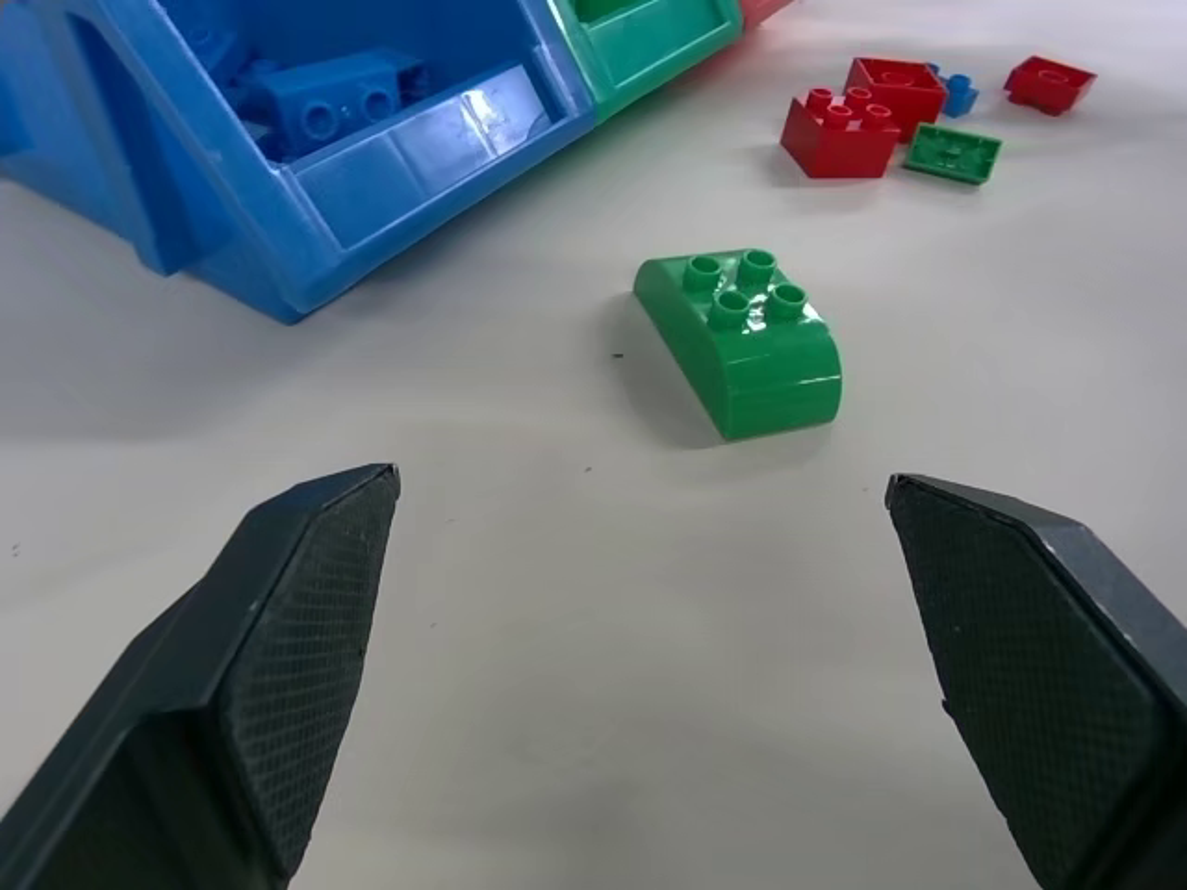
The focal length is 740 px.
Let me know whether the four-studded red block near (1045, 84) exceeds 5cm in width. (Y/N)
N
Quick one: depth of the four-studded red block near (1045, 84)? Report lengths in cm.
31.9cm
